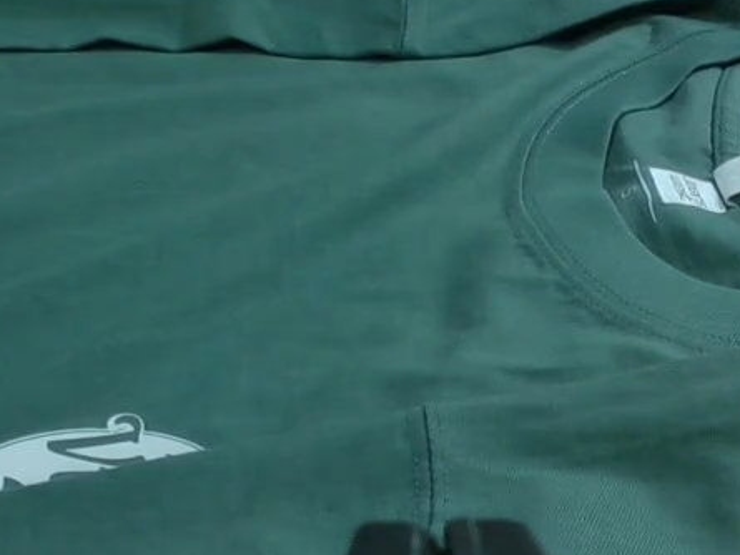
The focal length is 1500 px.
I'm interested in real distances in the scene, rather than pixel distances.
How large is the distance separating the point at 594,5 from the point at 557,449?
210 mm

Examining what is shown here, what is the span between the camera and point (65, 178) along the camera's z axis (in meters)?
0.43

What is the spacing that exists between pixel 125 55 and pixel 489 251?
168 millimetres

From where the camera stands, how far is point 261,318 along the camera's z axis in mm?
373

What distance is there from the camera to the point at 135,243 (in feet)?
1.31

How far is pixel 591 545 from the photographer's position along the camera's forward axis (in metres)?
0.30

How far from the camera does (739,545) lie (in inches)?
11.79

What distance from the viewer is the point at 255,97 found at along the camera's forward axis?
18.22 inches

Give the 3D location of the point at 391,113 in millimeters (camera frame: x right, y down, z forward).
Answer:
(6, -49, 448)

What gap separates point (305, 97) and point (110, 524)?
188 mm

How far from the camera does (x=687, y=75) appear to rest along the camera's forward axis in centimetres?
44.8

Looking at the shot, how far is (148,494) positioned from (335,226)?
10.9cm

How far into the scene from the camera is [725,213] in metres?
0.39

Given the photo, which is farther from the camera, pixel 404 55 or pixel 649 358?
pixel 404 55

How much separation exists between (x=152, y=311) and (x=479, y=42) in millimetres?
160

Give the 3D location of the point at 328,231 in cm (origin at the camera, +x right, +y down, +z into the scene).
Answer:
(-1.1, -1.2, 39.9)

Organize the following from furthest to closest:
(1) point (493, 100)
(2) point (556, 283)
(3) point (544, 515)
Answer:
(1) point (493, 100)
(2) point (556, 283)
(3) point (544, 515)

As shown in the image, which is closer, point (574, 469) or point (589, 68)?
point (574, 469)

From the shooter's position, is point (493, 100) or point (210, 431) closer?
point (210, 431)

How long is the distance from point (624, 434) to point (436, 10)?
0.21 meters

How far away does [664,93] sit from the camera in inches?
17.35

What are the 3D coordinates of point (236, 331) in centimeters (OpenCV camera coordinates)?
(-3.2, 1.3, 36.8)

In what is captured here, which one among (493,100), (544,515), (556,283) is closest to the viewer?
(544,515)
